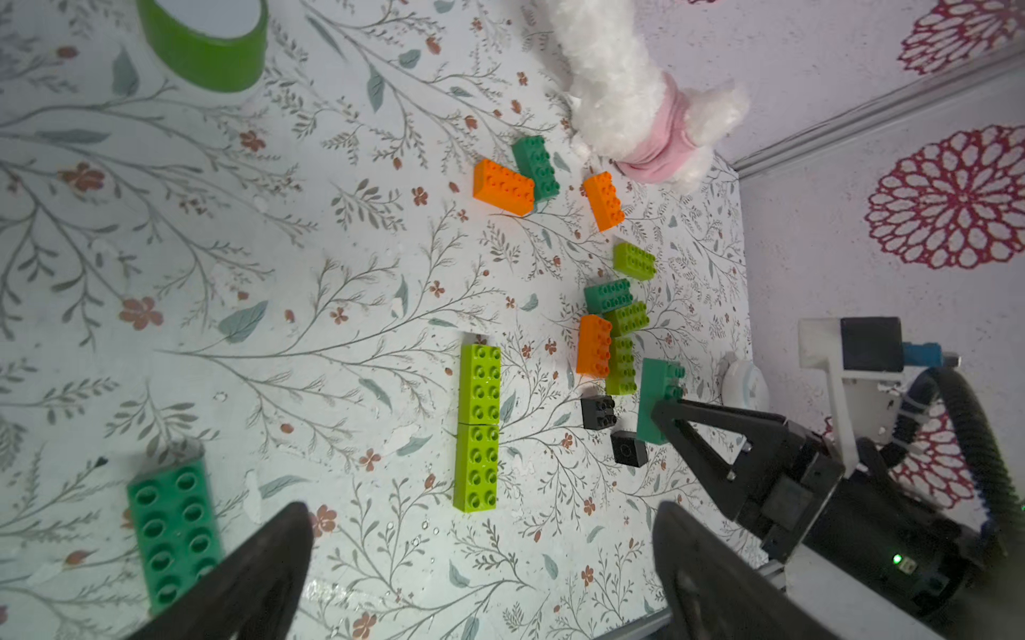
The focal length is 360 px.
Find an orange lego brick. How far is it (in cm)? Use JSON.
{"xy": [503, 188], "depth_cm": 34.9}
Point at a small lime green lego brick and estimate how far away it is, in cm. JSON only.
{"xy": [482, 358], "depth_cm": 31.3}
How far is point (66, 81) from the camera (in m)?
0.203
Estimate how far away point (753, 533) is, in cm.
22.1
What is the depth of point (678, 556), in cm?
8.3
